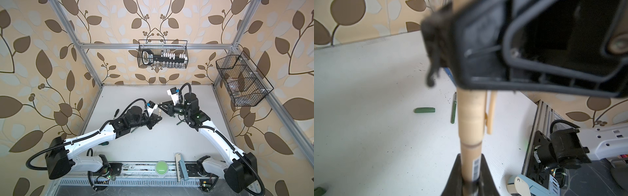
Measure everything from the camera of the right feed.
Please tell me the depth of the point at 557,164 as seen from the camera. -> about 32.8 centimetres
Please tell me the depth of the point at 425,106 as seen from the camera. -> about 35.0 centimetres
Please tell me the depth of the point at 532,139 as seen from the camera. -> about 42.7 centimetres
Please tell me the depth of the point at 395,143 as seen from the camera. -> about 27.1 centimetres
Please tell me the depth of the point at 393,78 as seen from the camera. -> about 36.7 centimetres
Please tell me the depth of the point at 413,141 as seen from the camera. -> about 28.7 centimetres
